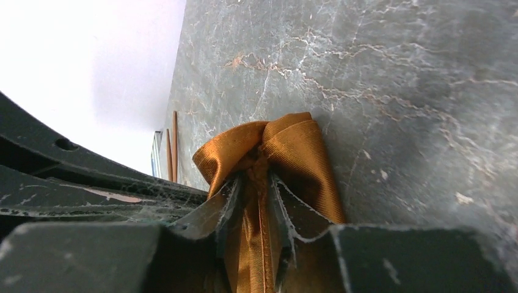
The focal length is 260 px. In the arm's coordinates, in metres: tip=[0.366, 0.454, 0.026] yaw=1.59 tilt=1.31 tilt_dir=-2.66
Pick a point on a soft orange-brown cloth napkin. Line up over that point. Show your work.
Soft orange-brown cloth napkin: pixel (279, 144)
Spot straight below the gripper: (254, 177)
Gap right in the image ≈ 0.032 m
Gap up in the image ≈ 0.013 m
Image right, in the arm's axes = (cos(yaw), sin(yaw)) = (cos(1.59), sin(1.59)) = (-0.019, 1.000)
Image up, in the arm's axes = (-sin(yaw), cos(yaw)) = (-1.000, -0.019)
Move = gap right * image right + gap up * image up = 0.032 * (-0.019, 1.000) + 0.013 * (-1.000, -0.019) = (-0.014, 0.032) m
New position = tip + move = (0.366, 0.454) + (-0.014, 0.032) = (0.352, 0.486) m
Length of the move = sqrt((-0.014)^2 + 0.032^2) = 0.035 m
Lined up before moving (within 0.02 m)? 0.035 >= 0.02, so no
